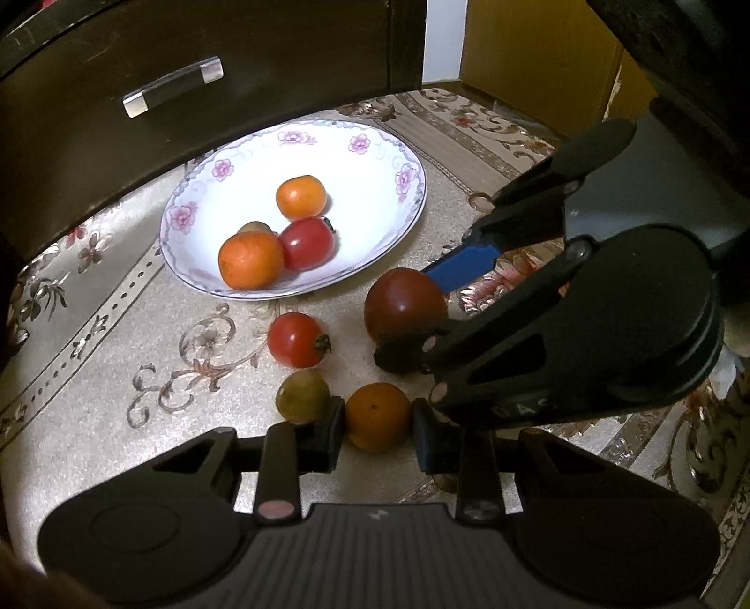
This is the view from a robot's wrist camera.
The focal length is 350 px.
Query: Not the length, the width: how wide is the large dark red fruit seen at <404, 303>?
A) 6 centimeters
B) 9 centimeters
C) 4 centimeters
D) 13 centimeters
Result: C) 4 centimeters
Query: What's the camera's distance to the white flowered plate seen at <371, 174>?
A) 15 centimeters
B) 24 centimeters
Result: B) 24 centimeters
Query: From this vantage point, how far off is the orange fruit seen at <378, 411>?
A) 8 centimeters
B) 14 centimeters
Result: B) 14 centimeters
